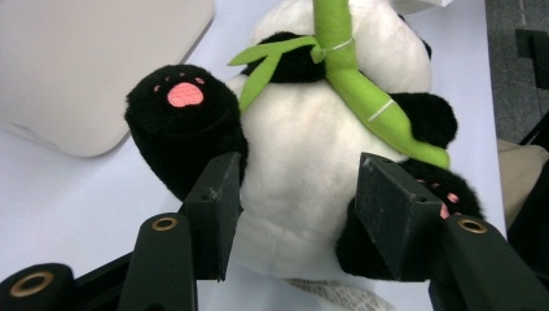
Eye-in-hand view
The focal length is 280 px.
farther from lens, pixel (523, 25) or pixel (364, 288): Pixel (523, 25).
distance between pixel (478, 26) and pixel (99, 192): 16.7 inches.
viewer distance to pixel (96, 187): 10.1 inches.
